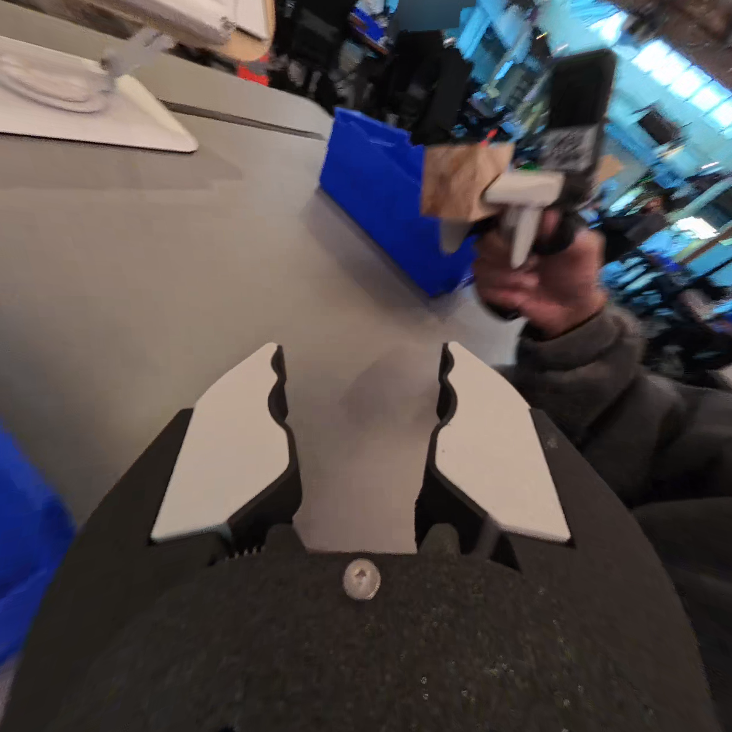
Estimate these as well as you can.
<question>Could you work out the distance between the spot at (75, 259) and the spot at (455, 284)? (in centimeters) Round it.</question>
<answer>around 39 cm</answer>
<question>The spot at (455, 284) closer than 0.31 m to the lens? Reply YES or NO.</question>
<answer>NO</answer>
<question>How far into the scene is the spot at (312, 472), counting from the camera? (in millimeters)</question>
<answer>around 217 mm</answer>
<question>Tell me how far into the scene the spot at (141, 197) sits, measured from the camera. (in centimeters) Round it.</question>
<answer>around 29 cm</answer>
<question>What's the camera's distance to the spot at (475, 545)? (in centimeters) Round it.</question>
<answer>around 7 cm</answer>
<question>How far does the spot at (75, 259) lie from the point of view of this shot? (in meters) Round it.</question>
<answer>around 0.22 m</answer>
